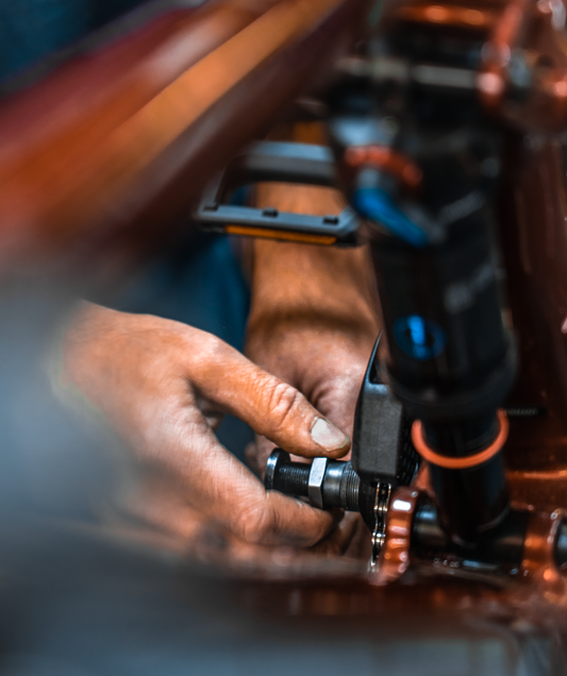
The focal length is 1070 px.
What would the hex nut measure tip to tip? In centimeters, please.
2.5 cm.
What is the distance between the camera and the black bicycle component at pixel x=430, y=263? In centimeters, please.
35.1 cm.
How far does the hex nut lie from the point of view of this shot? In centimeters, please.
55.2 cm.
